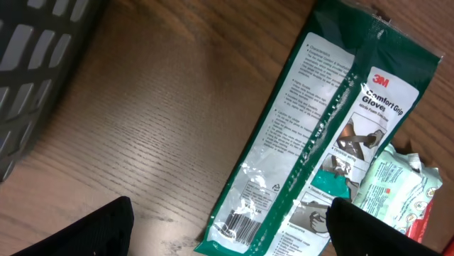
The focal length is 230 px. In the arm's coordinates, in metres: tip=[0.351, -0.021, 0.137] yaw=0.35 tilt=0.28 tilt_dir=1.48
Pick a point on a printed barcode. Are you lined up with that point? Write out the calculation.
Printed barcode: at (240, 228)
Going straight down, the gripper lands at: (210, 132)
Gap right in the picture ≈ 0.032 m
Gap up in the picture ≈ -0.105 m
Picture right, in the arm's axes = (cos(yaw), sin(yaw)) = (cos(0.35), sin(0.35)) = (0.939, 0.343)
Picture up, in the arm's axes = (-sin(yaw), cos(yaw)) = (-0.343, 0.939)
Move = gap right × picture right + gap up × picture up = 0.032 × (0.939, 0.343) + (-0.105) × (-0.343, 0.939) = (0.066, -0.088) m
Target = tip + move = (0.351, -0.021) + (0.066, -0.088) = (0.417, -0.109) m
Length of the move = √(0.066² + (-0.088)²) = 0.110 m
Lined up (within 0.02 m)? 0.110 ≥ 0.02, so no
